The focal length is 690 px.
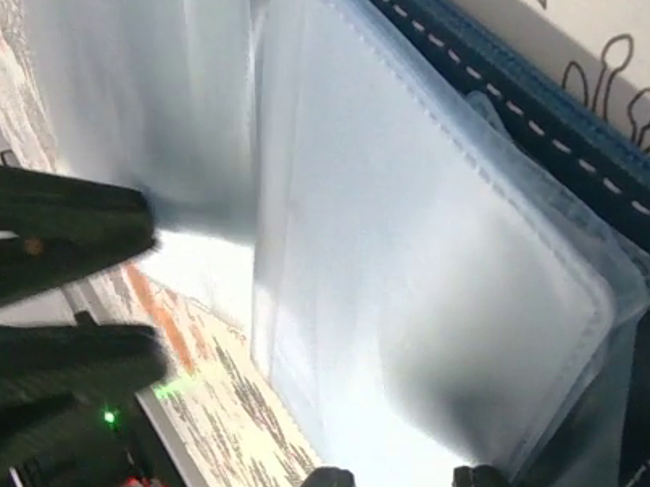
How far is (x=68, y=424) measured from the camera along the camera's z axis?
0.417 feet

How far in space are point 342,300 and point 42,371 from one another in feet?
0.161

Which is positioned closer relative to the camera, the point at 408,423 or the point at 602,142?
the point at 602,142

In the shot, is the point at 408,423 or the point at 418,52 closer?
the point at 418,52

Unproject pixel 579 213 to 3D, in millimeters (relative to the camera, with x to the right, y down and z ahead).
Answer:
(23, -3, 61)

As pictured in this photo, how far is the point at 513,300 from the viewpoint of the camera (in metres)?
0.069

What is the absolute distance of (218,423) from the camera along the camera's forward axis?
27.7 centimetres

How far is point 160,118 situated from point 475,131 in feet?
0.235

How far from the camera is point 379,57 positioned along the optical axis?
0.241 ft

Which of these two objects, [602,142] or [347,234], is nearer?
[602,142]

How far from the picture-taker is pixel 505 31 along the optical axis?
0.067 metres

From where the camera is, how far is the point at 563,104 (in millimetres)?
63

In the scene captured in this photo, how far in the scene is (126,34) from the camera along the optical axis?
117mm

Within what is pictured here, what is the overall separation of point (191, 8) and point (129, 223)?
50mm

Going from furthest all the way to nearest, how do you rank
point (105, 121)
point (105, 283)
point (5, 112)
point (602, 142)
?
point (5, 112) → point (105, 283) → point (105, 121) → point (602, 142)

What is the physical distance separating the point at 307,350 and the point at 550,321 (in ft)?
0.211

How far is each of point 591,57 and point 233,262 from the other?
9.3 cm

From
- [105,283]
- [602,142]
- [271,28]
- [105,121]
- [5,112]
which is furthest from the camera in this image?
[5,112]

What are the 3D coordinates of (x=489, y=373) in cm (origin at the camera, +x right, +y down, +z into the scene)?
(1.9, 1.5, 7.7)

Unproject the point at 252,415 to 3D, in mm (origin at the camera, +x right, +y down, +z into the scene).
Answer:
(-22, 55, 222)

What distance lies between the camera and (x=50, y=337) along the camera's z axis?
115 mm

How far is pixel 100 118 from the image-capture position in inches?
5.61
